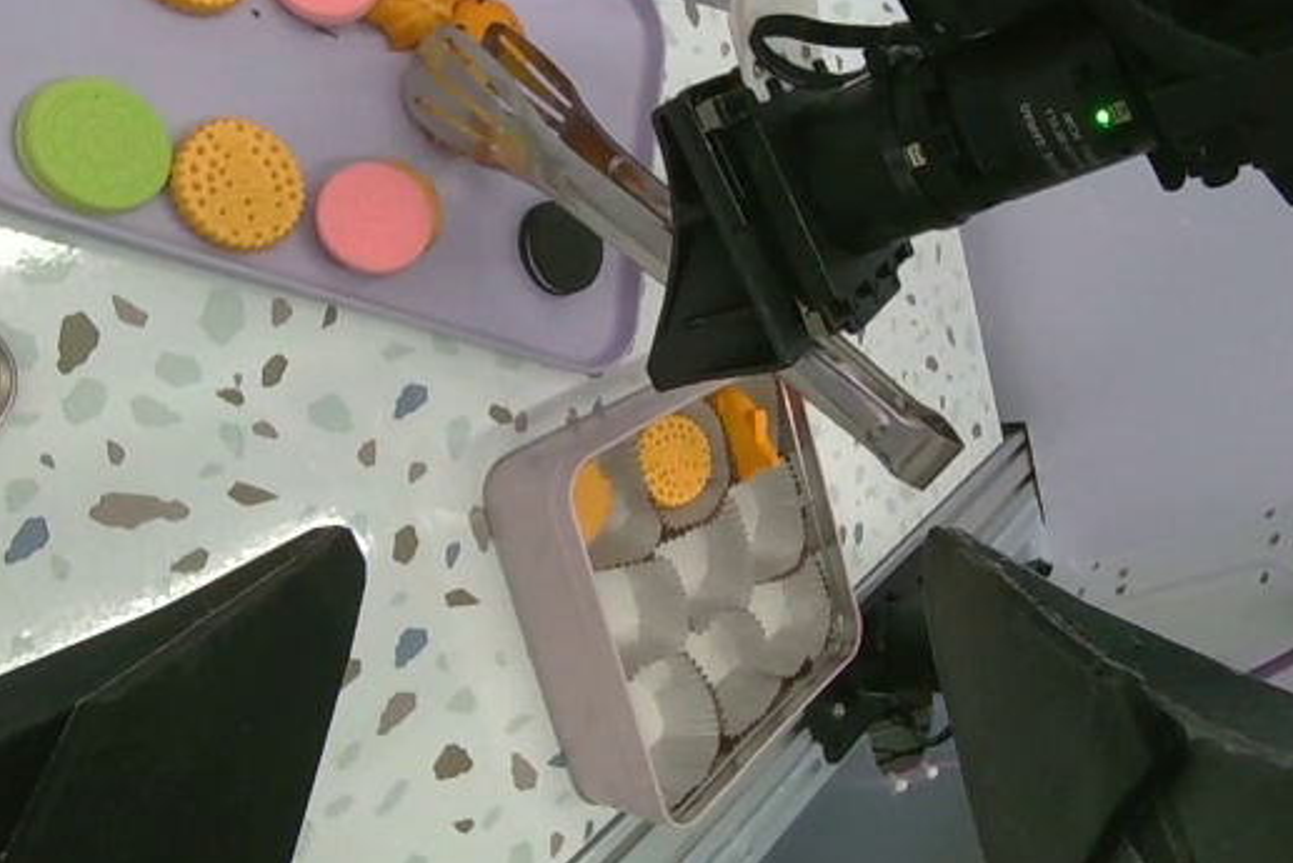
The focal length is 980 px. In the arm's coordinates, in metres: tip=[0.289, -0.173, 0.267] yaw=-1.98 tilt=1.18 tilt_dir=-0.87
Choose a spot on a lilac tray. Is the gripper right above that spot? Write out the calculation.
Lilac tray: at (33, 1)
Going straight down, the gripper lands at: (89, 529)
Offset right in the picture ≈ -0.032 m
Offset up in the picture ≈ 0.171 m
Picture right, in the arm's axes = (cos(yaw), sin(yaw)) = (cos(-1.98), sin(-1.98)) = (-0.398, -0.917)
Picture up, in the arm's axes = (-sin(yaw), cos(yaw)) = (0.917, -0.398)
Move = offset right × picture right + offset up × picture up = -0.032 × (-0.398, -0.917) + 0.171 × (0.917, -0.398) = (0.170, -0.039) m
Target = tip + move = (0.289, -0.173) + (0.170, -0.039) = (0.459, -0.212) m
Length of the move = √(0.170² + (-0.039)²) = 0.174 m
Lined up (within 0.02 m)? 0.174 ≥ 0.02, so no
